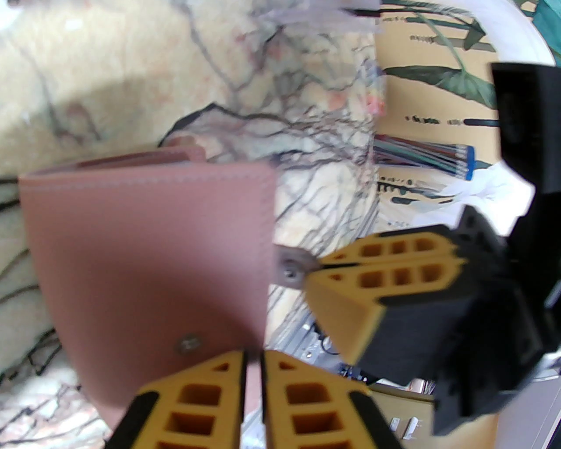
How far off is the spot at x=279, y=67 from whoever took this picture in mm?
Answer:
About 182 mm.
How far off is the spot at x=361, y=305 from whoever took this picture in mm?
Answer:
About 90 mm.
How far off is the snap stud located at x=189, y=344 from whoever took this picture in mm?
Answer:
About 79 mm.
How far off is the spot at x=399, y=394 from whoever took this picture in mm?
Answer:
About 2553 mm.
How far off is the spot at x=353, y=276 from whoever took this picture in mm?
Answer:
About 104 mm.
